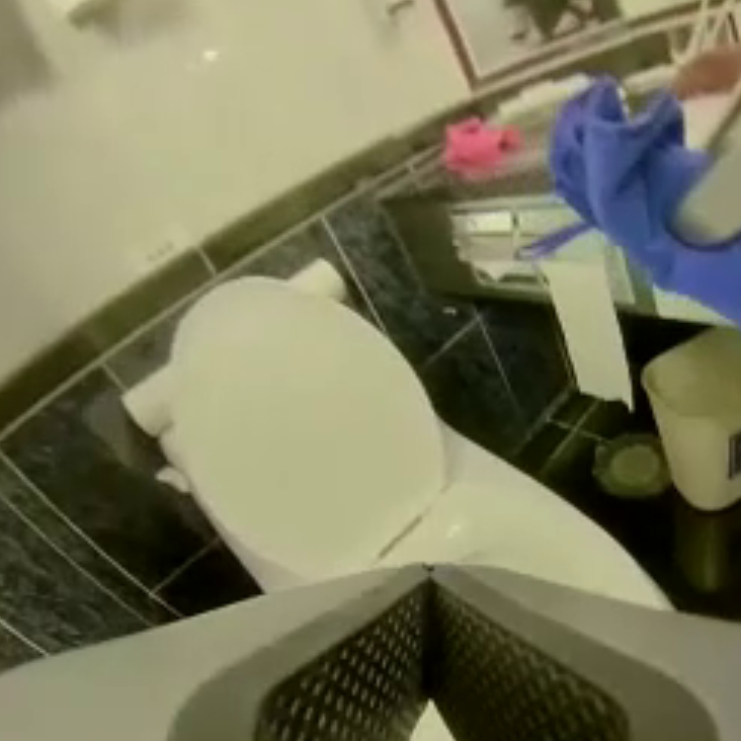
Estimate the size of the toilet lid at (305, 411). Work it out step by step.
True size ≈ 34.4 cm
Opposite edges: (207, 510), (381, 336)
Apparent size = √((381 − 207)² + (510 − 336)²) = 246 px
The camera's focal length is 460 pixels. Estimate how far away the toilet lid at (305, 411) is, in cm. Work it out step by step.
Depth = focal length × true size ÷ apparent size = 460 × 34.4 ÷ 246 = 64.3 cm
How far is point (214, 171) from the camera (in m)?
0.704
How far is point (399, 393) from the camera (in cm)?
69.1
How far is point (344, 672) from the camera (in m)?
0.074
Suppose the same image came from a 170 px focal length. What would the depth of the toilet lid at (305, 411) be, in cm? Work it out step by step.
Depth = focal length × true size ÷ apparent size = 170 × 34.4 ÷ 246 = 23.8 cm
